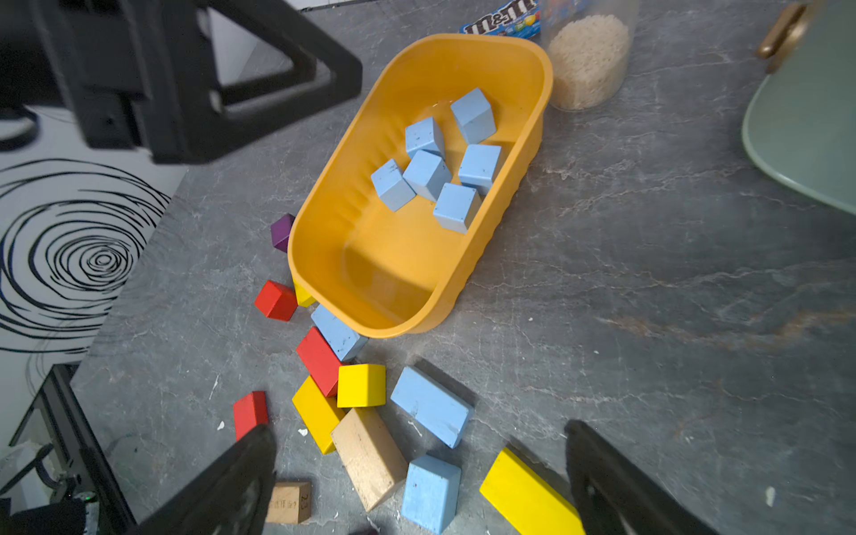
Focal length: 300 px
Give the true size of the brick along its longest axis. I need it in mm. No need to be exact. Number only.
60
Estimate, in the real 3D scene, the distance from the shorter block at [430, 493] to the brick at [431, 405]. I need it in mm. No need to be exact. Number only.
51
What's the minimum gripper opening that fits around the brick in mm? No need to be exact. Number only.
32
